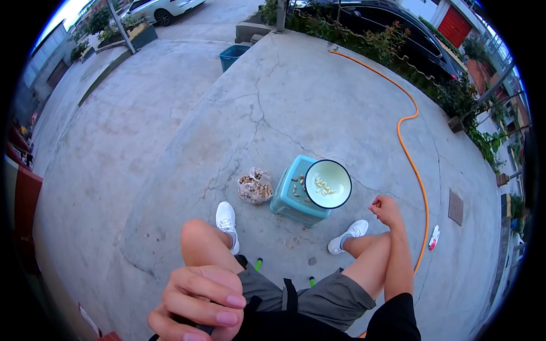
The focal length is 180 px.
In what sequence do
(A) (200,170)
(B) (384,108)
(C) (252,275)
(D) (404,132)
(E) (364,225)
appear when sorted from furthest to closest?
(B) (384,108)
(D) (404,132)
(A) (200,170)
(E) (364,225)
(C) (252,275)

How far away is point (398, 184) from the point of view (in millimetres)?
1026

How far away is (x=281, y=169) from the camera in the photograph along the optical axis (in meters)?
1.009

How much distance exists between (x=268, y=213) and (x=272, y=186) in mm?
152

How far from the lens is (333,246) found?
33.90 inches

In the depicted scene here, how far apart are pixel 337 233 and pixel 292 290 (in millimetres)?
539

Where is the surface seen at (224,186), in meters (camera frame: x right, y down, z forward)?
(-0.267, 0.092, 0.992)

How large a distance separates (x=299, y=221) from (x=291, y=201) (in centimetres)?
29.4

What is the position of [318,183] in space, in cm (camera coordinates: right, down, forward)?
(19.9, 5.2, 70.8)

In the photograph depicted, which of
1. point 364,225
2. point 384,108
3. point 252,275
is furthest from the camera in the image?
point 384,108

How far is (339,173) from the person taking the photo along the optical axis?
2.220 ft

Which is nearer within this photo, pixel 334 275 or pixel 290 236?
pixel 334 275

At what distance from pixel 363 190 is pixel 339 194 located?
501mm

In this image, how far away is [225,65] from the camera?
5.156 ft

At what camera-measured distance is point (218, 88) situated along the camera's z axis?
1.261 meters

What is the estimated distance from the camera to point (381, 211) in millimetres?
465

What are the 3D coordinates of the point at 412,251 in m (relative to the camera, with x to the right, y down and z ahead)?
(1.006, 0.577, 0.840)

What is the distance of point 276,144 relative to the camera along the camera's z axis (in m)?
1.088

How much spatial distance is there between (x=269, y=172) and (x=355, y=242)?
0.593m

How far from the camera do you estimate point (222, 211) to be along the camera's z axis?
0.887 metres

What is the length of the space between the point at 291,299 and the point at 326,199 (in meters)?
0.378

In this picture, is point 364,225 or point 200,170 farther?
point 200,170

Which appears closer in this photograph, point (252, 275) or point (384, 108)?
point (252, 275)
